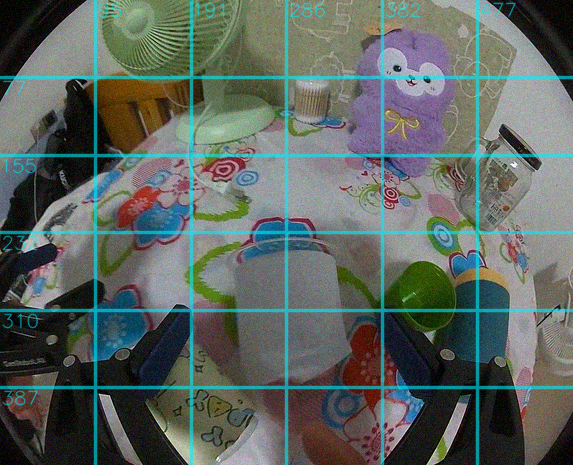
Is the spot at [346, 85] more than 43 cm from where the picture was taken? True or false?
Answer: false
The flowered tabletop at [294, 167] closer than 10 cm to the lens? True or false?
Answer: false
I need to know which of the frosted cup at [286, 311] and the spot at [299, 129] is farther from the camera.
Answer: the spot at [299, 129]
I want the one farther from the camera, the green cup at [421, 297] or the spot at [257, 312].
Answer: the green cup at [421, 297]
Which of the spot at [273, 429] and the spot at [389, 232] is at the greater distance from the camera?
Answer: the spot at [389, 232]
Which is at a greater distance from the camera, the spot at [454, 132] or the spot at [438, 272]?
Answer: the spot at [454, 132]
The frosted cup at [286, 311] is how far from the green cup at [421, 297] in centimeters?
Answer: roughly 12.4 cm
